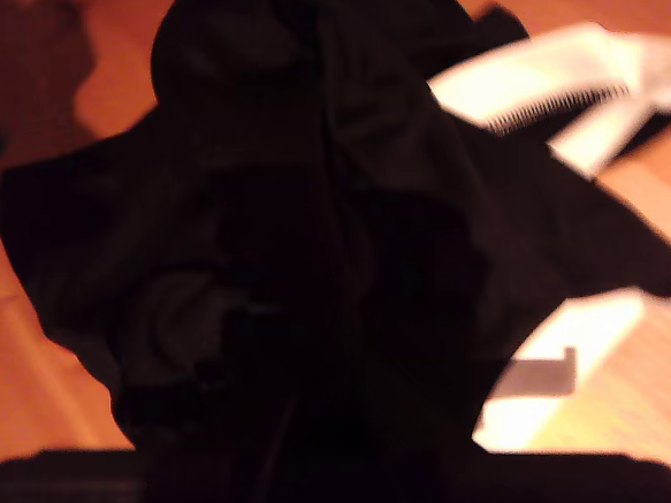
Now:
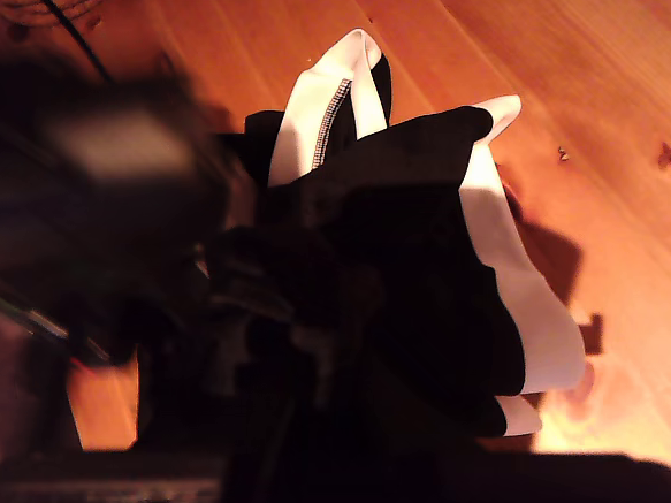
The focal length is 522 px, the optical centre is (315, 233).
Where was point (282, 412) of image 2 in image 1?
on the gripper
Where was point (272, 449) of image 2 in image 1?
on the gripper
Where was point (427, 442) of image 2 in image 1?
on the gripper
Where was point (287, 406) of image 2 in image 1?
on the gripper
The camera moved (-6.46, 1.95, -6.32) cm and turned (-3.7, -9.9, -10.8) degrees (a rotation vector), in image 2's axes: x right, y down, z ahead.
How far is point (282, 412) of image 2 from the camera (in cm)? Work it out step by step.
Same point in image 1: it moves with the camera, so can't triangulate
Depth ≈ 8.9 cm
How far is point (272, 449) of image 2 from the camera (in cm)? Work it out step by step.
Same point in image 1: it moves with the camera, so can't triangulate
Depth ≈ 8.0 cm
